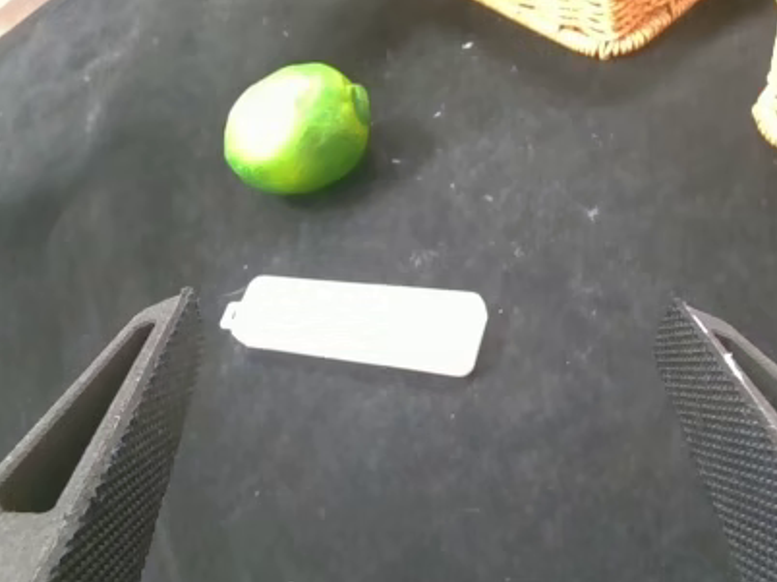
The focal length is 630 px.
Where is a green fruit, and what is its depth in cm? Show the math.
Position in the image: (298, 118)
Endpoints: (227, 128), (368, 128)
Span in pixels = 368 - 227 = 141 px
Actual span ≈ 7.5 cm
Distance = focal length * actual span / span in pixels = 630 * 7.5 / 141 = 33.5 cm
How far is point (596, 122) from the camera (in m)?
0.312
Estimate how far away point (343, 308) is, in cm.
30.6
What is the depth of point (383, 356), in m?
0.287
